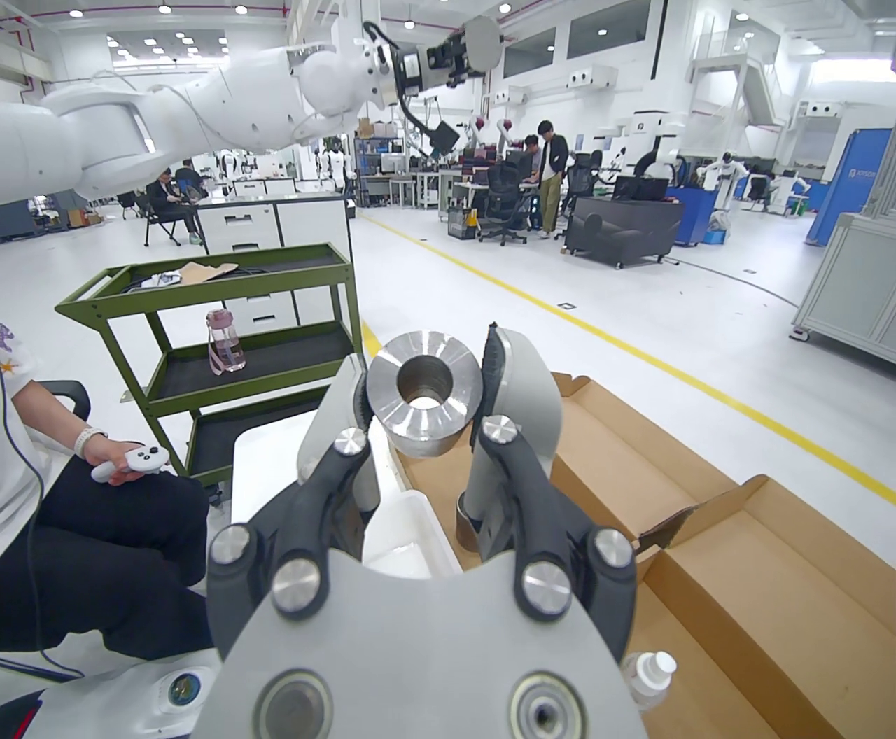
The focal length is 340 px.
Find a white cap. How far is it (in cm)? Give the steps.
Position in the image: (654, 668)
Endpoints: (636, 665), (670, 681)
Size in pixels = √((670 − 636)² + (681 − 665)²) = 38 px
Real size ≈ 2.5 cm
Distance from the camera = focal length × real size ÷ size in pixels = 340 × 2.5 ÷ 38 = 22.4 cm
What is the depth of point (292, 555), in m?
0.061
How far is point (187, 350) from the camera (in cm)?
114.9
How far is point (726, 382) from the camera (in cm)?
165.7
